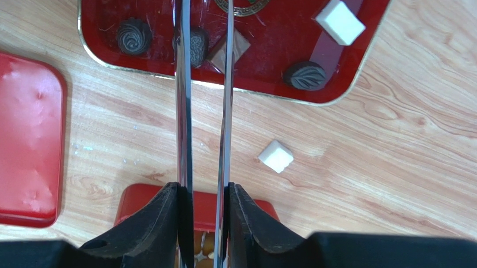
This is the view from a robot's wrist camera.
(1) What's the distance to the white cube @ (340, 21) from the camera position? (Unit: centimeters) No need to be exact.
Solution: About 23 cm.
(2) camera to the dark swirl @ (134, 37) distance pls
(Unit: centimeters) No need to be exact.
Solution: About 22 cm.
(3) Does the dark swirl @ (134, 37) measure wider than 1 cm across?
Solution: Yes.
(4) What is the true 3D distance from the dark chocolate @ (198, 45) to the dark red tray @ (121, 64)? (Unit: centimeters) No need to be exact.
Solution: About 6 cm.
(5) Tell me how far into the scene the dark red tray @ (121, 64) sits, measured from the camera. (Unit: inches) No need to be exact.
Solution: About 9 in.
